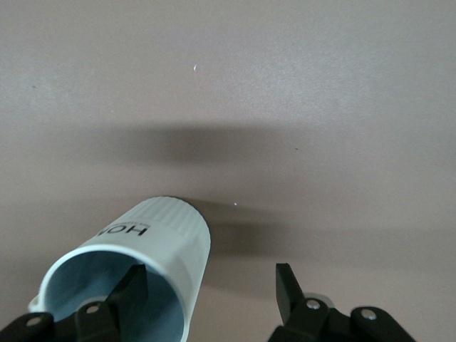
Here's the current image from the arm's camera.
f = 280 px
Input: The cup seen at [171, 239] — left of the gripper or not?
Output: yes
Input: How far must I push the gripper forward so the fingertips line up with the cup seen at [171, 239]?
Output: Still 0.008 m.
